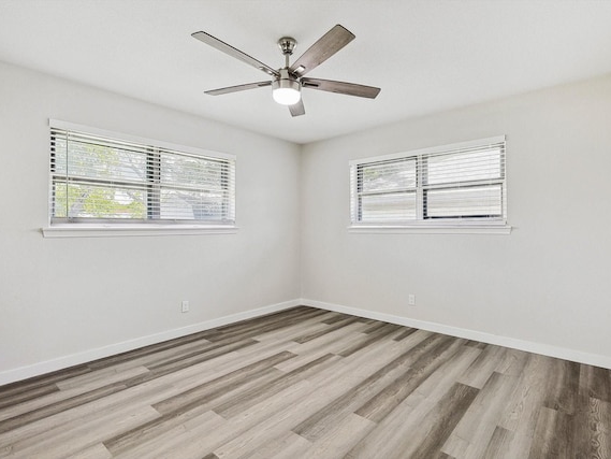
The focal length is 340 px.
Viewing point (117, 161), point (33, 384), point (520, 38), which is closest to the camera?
point (520, 38)

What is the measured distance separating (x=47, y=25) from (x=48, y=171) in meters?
1.23

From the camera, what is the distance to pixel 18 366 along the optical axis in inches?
112

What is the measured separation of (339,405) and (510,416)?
1.13 m

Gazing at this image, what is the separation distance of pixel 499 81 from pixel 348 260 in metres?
2.80

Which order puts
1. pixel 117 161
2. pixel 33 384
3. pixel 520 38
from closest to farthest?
pixel 520 38 → pixel 33 384 → pixel 117 161

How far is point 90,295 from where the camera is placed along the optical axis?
3.23m

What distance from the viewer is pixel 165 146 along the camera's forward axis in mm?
3771

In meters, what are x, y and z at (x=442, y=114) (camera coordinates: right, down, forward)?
(1.60, -1.34, 3.90)

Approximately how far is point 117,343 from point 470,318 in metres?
3.72

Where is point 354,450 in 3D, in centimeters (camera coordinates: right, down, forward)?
(28, 124, 189)

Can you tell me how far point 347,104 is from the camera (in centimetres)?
366

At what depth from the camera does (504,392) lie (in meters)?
2.51

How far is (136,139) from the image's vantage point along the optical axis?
3.54 m

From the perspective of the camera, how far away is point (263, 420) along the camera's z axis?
220 centimetres

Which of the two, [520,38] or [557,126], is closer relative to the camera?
[520,38]

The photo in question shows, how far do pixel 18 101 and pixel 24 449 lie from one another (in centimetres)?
258

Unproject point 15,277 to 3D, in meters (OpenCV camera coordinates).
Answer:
(-2.38, 0.40, 2.83)

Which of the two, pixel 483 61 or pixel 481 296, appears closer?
pixel 483 61

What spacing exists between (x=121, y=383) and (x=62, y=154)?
2.07 m

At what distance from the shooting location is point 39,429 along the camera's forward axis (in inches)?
84.7

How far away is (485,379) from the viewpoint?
272 cm
